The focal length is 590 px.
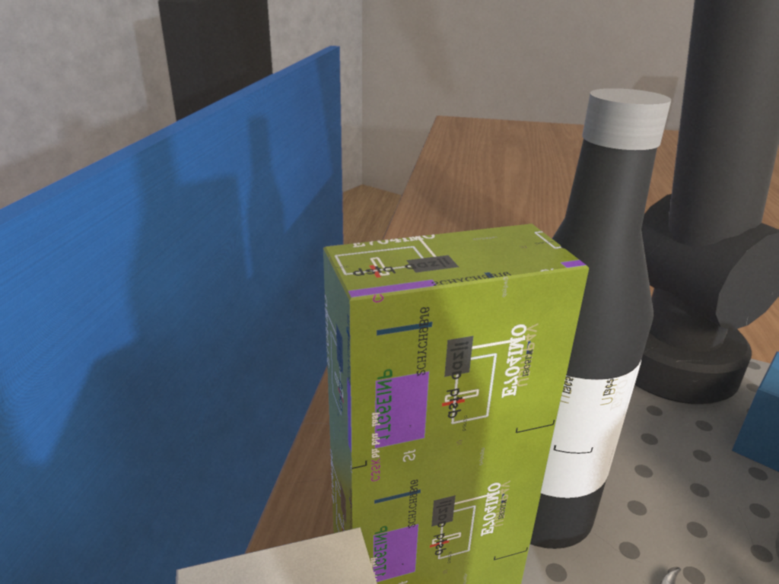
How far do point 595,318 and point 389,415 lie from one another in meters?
0.099

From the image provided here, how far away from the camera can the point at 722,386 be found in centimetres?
41.5

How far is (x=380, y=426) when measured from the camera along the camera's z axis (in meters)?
0.216

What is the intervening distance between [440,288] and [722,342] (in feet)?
1.065

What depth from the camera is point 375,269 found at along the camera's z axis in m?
0.203

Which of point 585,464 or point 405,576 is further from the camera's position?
point 585,464

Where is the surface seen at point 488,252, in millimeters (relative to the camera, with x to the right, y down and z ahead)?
(37, -15, 217)

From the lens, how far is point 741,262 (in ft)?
1.203

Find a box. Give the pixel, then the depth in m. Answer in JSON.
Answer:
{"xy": [446, 395], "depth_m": 0.219}

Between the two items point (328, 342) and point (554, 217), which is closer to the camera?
point (328, 342)

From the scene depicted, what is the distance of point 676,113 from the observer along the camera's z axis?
7.942 feet

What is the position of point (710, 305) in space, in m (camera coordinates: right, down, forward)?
(0.208, 0.009, 0.382)

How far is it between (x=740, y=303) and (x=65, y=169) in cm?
225.4

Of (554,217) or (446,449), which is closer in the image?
(446,449)

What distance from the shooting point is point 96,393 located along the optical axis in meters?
0.504

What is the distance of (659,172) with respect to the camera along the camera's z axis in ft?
2.968

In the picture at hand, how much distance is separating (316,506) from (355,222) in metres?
2.767

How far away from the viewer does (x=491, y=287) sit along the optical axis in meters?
0.200
